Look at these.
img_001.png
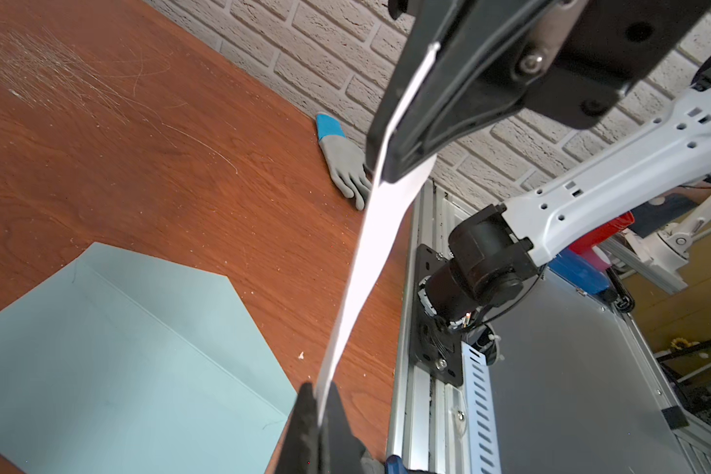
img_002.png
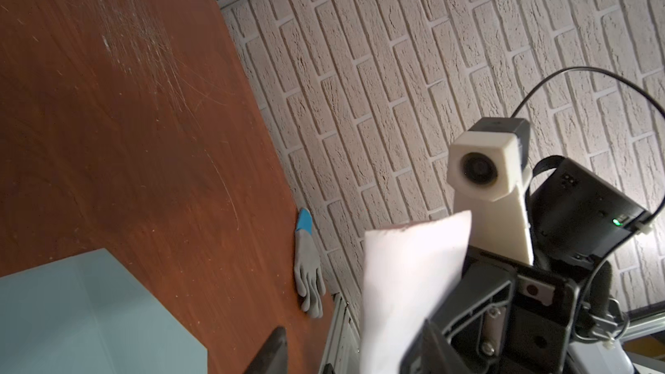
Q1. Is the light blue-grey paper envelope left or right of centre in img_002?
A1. Left.

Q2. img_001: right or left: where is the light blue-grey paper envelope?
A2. Left.

